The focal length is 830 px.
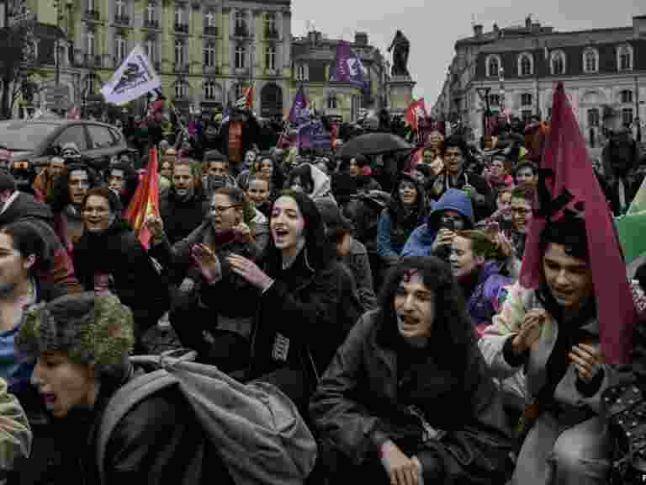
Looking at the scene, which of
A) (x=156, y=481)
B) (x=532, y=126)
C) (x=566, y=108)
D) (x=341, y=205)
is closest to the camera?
(x=156, y=481)

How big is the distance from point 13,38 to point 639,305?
43.0 metres

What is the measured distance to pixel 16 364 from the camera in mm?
4012

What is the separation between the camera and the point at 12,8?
68818 millimetres

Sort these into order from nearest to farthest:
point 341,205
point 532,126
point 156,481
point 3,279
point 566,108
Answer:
point 156,481 → point 566,108 → point 3,279 → point 341,205 → point 532,126

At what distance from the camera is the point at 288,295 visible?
4551 millimetres

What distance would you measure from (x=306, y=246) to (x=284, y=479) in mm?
1934

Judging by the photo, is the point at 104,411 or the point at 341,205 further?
the point at 341,205

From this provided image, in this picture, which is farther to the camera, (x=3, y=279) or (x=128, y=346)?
(x=3, y=279)

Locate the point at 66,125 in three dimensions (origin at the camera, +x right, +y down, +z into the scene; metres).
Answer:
(-4.08, -1.87, 13.13)

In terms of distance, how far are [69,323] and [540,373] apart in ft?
6.47

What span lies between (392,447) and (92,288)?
117 inches

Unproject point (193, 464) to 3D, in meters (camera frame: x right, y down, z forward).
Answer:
(-0.48, 0.82, 3.06)

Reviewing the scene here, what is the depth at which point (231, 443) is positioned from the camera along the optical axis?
10.2ft

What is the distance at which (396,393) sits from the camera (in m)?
3.77

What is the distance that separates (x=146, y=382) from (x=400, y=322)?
129cm

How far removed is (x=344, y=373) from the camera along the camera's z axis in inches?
154

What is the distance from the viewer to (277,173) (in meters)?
11.2

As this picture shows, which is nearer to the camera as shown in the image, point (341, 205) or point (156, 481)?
point (156, 481)

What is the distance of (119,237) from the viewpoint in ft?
19.3

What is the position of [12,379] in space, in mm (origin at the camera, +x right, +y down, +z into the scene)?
(-1506, 662, 3985)

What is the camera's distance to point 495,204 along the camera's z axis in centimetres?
981

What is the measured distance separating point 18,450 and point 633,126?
7383cm
